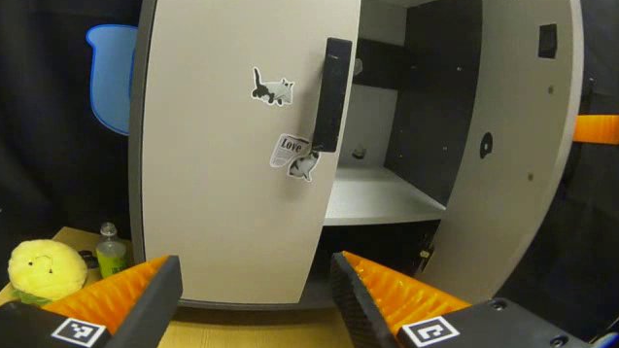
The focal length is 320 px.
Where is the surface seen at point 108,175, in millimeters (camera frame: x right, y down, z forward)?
(-527, 27, 703)

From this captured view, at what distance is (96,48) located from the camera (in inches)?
21.96

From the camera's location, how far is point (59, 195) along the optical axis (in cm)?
67.8

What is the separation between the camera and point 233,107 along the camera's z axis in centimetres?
34.9

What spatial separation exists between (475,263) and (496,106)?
27.6 centimetres

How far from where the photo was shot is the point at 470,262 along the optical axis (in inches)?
17.62

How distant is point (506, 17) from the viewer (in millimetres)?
343

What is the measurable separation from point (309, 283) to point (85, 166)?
646 millimetres

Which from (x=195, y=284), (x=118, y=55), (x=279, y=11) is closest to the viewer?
(x=279, y=11)

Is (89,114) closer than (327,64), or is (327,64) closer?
(327,64)

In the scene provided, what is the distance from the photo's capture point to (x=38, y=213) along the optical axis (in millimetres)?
672

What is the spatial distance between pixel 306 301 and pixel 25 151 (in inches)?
32.41

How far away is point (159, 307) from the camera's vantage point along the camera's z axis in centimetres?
11.3

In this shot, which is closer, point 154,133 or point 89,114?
point 154,133

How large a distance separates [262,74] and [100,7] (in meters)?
0.566

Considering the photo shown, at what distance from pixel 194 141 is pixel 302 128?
135mm

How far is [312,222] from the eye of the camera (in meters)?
0.449

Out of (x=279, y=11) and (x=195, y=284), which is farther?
(x=195, y=284)

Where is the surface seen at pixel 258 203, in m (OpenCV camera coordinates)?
(-0.066, 0.046, 0.412)

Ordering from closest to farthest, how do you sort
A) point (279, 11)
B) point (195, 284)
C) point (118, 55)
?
point (279, 11), point (195, 284), point (118, 55)

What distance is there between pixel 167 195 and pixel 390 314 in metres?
0.342

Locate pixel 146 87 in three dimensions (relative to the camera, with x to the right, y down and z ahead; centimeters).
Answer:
(-18.9, -11.0, 31.1)

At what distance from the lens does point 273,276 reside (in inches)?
18.77
